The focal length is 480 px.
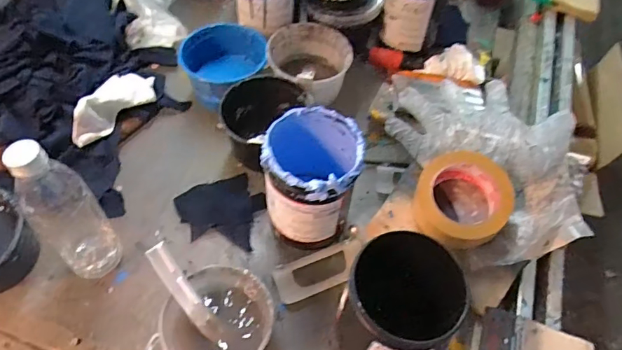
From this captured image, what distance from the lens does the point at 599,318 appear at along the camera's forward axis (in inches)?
52.53

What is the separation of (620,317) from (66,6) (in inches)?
59.71

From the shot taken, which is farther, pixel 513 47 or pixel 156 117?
pixel 513 47

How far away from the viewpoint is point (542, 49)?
809 millimetres

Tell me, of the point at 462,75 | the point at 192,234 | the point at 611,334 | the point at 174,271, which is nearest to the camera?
the point at 174,271

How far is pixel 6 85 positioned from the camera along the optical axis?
640 millimetres

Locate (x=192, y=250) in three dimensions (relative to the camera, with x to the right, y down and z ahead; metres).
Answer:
(-0.150, 0.096, 0.605)

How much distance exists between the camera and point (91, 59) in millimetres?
697

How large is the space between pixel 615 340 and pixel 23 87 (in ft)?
4.946

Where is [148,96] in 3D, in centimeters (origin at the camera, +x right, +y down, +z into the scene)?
(-23.7, -11.5, 69.4)

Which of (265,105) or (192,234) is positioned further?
(265,105)

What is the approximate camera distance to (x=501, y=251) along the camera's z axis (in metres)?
0.565

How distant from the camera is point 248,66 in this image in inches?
29.77

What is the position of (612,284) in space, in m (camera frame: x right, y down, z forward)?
(0.854, 0.310, 1.349)

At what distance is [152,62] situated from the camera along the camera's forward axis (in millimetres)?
756

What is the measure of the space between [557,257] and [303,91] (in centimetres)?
38.7

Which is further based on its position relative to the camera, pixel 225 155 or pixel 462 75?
pixel 462 75

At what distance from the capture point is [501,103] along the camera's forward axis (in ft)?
2.105

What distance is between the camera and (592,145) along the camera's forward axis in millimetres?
1461

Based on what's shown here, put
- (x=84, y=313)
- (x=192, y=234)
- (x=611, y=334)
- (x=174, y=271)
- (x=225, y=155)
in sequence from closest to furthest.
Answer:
(x=174, y=271)
(x=84, y=313)
(x=192, y=234)
(x=225, y=155)
(x=611, y=334)

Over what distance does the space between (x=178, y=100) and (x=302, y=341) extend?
0.401 metres

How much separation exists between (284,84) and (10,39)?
15.42 inches

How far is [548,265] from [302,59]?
0.453 metres
